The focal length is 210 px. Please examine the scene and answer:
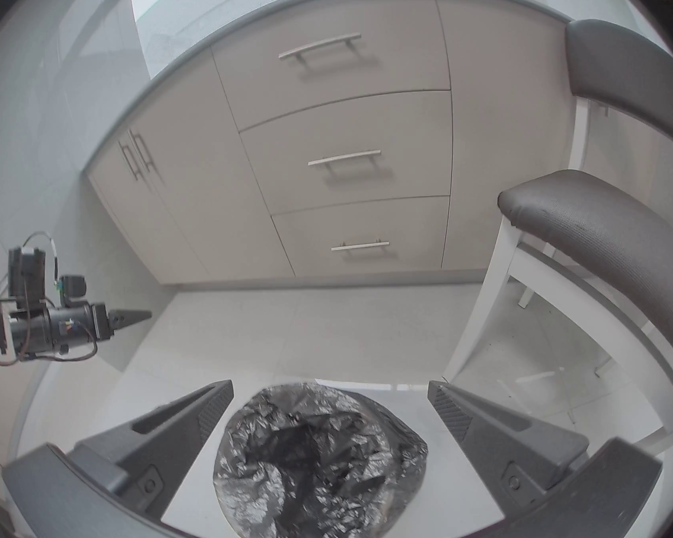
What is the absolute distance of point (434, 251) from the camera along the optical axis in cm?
53.3

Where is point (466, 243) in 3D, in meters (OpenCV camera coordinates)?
(0.346, -0.072, 0.498)

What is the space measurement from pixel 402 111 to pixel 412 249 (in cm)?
33.6

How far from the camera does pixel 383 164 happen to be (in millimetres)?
413

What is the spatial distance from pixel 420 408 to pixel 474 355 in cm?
20.5

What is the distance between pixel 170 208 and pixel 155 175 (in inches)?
4.76

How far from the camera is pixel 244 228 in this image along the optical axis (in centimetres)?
57.2

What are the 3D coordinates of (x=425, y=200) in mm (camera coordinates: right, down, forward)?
(207, -161, 449)

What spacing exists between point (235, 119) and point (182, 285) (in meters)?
0.960

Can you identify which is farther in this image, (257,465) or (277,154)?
(277,154)

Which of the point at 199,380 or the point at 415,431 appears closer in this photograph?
the point at 415,431

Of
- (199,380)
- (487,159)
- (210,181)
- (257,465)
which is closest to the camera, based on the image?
(257,465)

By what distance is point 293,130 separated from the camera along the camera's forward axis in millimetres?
386

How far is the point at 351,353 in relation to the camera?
543 mm

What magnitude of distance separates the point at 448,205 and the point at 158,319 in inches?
51.15

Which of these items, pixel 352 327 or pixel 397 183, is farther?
pixel 352 327

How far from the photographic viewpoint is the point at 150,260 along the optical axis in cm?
74.0

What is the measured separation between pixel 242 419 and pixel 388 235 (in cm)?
49.8

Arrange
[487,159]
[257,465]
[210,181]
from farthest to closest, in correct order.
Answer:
[210,181], [487,159], [257,465]

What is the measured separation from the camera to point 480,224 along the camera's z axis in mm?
458

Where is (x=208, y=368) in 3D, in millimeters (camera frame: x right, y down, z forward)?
(-431, 331, 574)

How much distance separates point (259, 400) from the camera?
0.245 m

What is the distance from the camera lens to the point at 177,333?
723 millimetres
